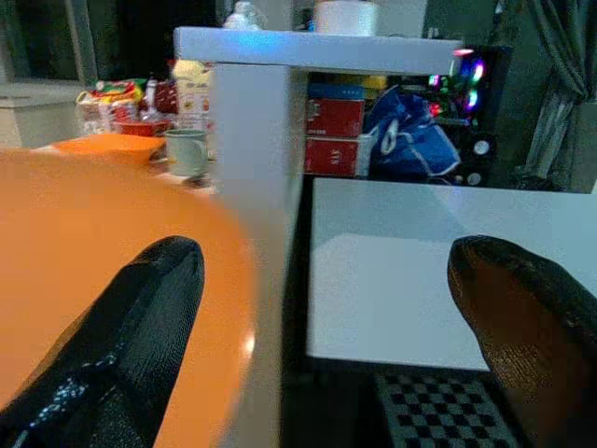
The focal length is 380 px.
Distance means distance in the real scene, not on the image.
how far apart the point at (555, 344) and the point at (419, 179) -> Roughly 111.5 centimeters.
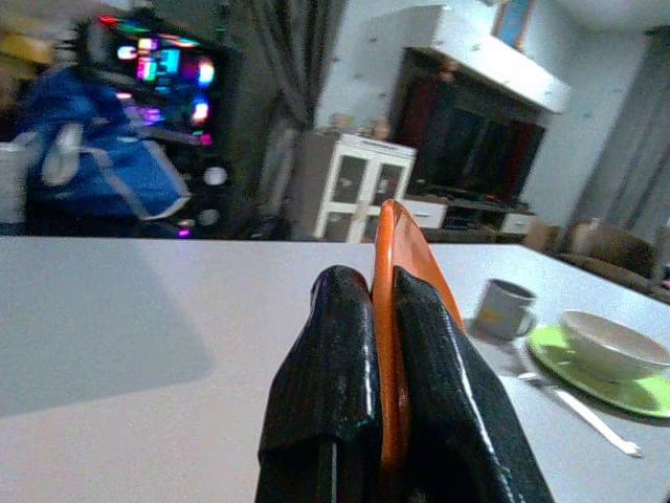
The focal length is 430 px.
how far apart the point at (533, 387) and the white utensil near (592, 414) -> Roughly 7.0 centimeters.
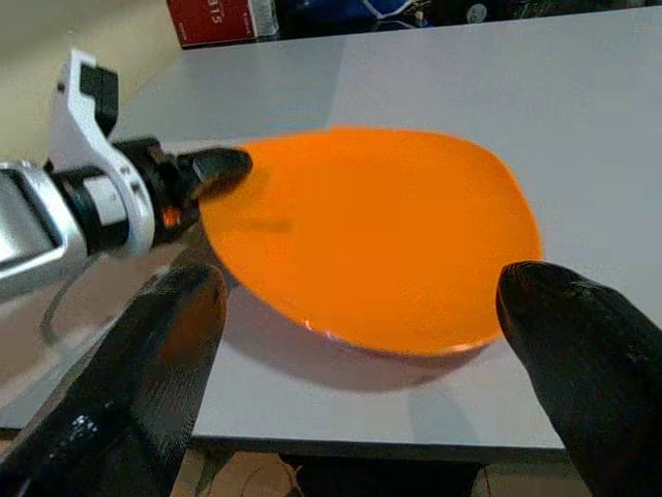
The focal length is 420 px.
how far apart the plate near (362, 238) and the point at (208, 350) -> Roughly 18.8 centimeters.
